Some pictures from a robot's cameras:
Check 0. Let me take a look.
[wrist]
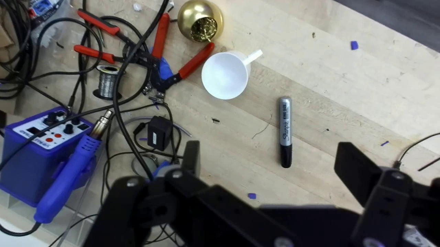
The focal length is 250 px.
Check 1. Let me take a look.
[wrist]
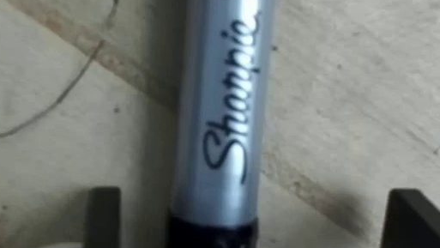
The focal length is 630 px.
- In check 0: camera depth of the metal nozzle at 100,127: 19.1 inches.
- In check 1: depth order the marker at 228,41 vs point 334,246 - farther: Point 334,246.
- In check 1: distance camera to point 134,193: 6.4 inches.
